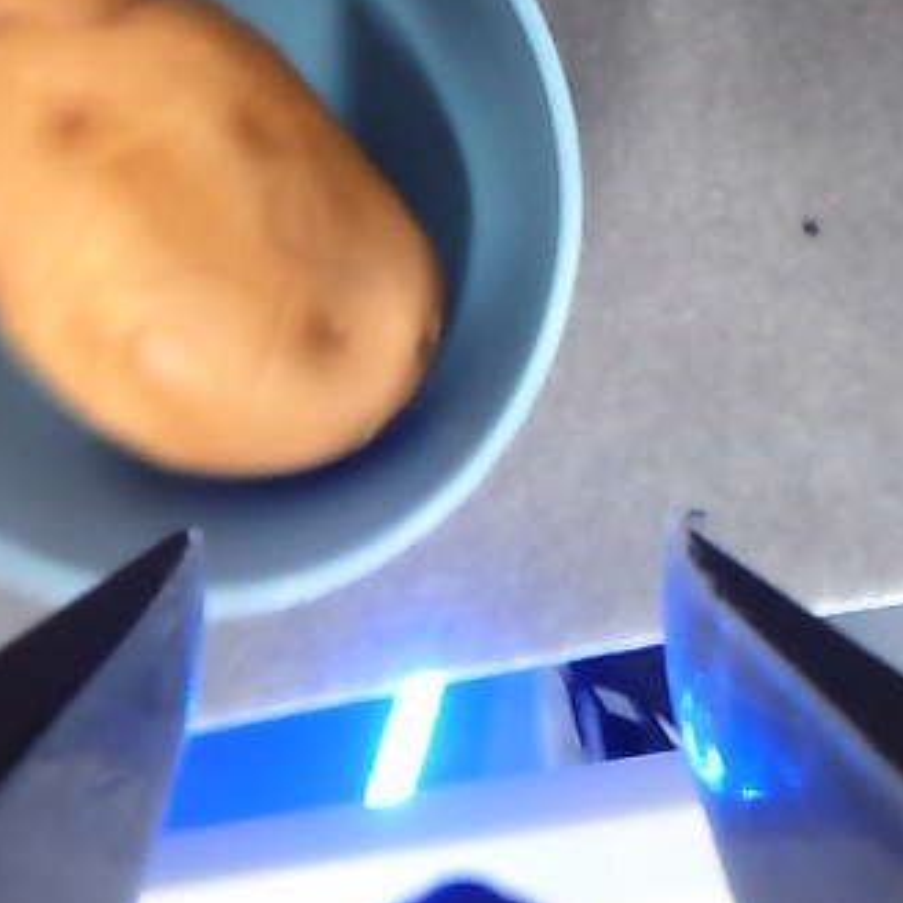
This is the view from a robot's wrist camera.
Which of the bowl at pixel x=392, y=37 and the potato has the smaller distance to the fingertips? The potato
